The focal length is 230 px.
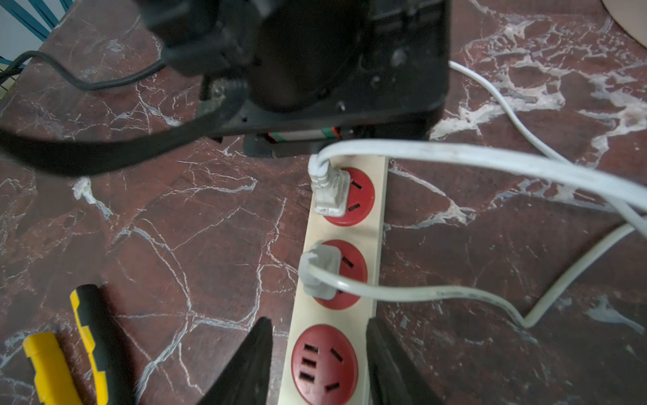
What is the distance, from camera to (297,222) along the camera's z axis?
0.18 meters

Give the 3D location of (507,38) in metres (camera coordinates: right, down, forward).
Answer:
(0.159, -0.126, 0.190)

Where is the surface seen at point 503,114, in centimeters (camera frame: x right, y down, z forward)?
(14.2, -6.1, 17.3)

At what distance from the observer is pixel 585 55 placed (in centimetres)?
17.4

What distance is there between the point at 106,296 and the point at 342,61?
0.829 feet

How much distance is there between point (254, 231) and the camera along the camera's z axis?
0.18 metres

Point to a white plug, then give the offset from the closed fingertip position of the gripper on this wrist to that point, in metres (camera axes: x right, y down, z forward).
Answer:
(331, 193), offset (0.006, -0.054, 0.029)

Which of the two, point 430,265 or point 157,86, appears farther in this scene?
point 157,86

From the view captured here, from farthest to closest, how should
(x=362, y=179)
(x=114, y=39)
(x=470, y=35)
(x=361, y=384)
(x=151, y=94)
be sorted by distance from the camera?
(x=114, y=39)
(x=151, y=94)
(x=470, y=35)
(x=362, y=179)
(x=361, y=384)

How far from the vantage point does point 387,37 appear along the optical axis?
2.93 inches

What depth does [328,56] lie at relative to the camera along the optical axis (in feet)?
0.21

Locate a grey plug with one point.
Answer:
(319, 272)

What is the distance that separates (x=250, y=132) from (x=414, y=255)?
5.11 inches

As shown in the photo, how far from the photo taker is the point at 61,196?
0.770ft

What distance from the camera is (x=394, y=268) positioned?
157 millimetres

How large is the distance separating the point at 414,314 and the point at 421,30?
144mm

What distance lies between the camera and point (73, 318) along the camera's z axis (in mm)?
193

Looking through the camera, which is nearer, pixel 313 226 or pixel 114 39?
pixel 313 226

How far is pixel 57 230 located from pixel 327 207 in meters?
0.28
